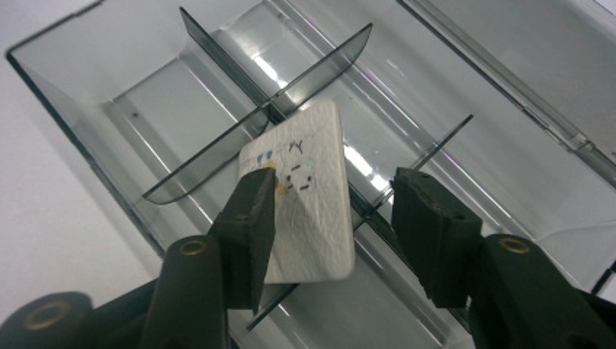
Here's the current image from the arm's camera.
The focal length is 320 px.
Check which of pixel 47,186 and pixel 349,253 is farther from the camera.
pixel 47,186

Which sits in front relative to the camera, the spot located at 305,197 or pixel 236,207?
pixel 236,207

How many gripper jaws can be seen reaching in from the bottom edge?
Two jaws

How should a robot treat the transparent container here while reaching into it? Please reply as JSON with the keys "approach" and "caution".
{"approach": "reach in slowly from above through the open top", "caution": "avoid bumping the thin see-through walls and dividers, which are hard to see"}

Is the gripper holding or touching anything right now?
Nothing clearly; its jaws look open

